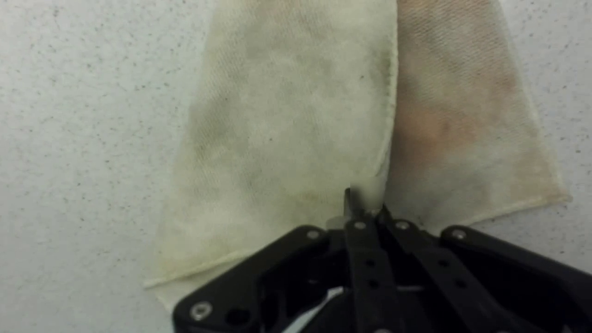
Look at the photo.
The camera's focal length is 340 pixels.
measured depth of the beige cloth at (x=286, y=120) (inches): 8.2
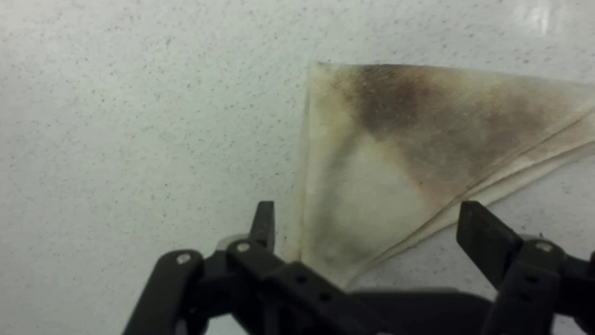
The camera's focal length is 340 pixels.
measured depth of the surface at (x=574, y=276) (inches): 4.3
